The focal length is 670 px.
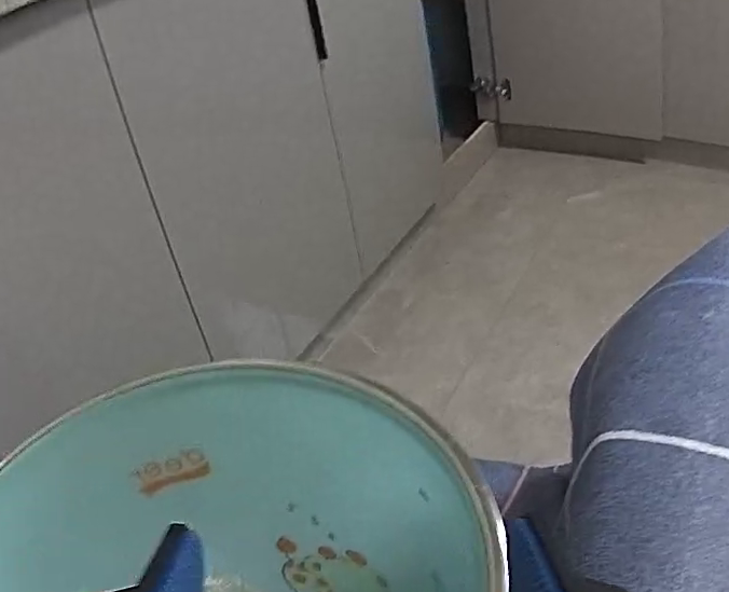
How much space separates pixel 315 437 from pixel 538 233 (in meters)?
1.265

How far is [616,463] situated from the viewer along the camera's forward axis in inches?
7.39

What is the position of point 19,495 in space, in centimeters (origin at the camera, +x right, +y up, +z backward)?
(-15.1, -8.4, -25.4)

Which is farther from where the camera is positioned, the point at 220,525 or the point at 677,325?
the point at 220,525

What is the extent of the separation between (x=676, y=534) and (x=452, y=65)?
175.1 centimetres

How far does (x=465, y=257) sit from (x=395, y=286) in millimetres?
176

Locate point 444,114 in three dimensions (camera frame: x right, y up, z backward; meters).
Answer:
(0.219, 0.497, -1.769)

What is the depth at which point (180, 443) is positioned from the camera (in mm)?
296

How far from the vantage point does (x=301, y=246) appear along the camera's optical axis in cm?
106.1

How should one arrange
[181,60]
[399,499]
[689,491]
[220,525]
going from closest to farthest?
[689,491], [399,499], [220,525], [181,60]

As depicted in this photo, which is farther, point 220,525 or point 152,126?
point 152,126

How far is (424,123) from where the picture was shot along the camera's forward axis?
4.512ft

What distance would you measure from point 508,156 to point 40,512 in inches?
67.07

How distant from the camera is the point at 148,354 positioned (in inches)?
31.47

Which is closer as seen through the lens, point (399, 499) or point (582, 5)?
point (399, 499)

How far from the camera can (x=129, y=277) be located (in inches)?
29.61

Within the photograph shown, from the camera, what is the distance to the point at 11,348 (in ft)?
2.022

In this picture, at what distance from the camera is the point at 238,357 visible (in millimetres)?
965

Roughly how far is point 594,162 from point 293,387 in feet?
5.388

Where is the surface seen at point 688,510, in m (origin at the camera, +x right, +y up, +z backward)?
(0.091, -0.058, -0.163)

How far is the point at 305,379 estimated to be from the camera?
26.6cm

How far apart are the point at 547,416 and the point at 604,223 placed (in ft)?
2.048

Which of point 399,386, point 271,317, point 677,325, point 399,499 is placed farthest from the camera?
point 399,386
